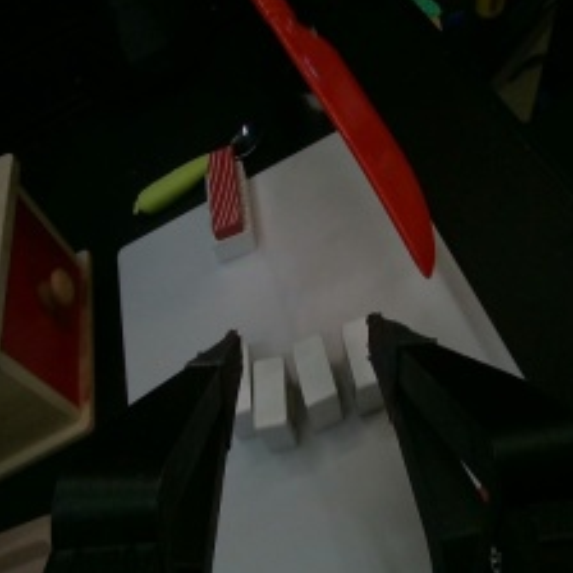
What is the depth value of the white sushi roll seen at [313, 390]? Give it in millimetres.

about 254 millimetres

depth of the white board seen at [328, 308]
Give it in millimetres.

about 321 millimetres

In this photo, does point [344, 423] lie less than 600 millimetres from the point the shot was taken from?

yes

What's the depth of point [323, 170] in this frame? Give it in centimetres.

about 38.5 centimetres

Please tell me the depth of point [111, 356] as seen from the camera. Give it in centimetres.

about 34.9 centimetres

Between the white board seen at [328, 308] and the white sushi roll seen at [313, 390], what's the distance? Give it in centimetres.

about 7.8 centimetres

